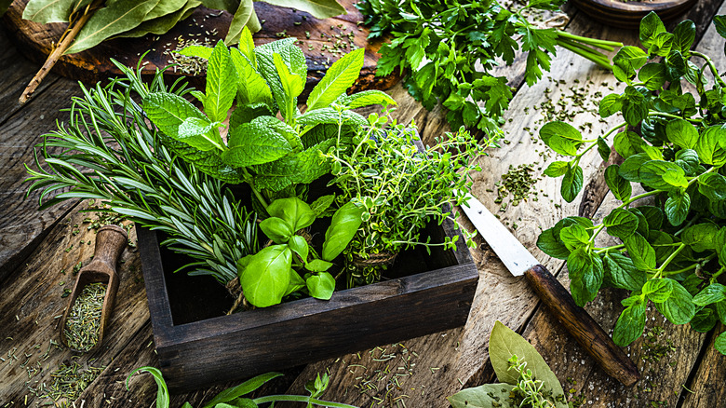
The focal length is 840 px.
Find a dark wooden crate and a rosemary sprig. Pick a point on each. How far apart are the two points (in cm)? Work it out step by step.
Dark wooden crate: pixel (304, 318), depth ≈ 54.1 cm
Rosemary sprig: pixel (143, 177), depth ≈ 58.9 cm
Difference across the image ≈ 14.9 cm
Depth difference = 58.9 − 54.1 = 4.8 cm
Total distance = √(difference across the image² + depth difference²) = √(14.9² + 4.8²) = 15.7 cm
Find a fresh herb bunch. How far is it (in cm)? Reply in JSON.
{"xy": [257, 115], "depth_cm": 56.0}
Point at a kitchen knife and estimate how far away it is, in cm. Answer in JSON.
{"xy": [553, 294], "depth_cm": 62.9}
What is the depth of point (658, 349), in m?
0.631
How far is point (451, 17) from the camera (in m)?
0.689
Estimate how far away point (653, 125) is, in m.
0.641
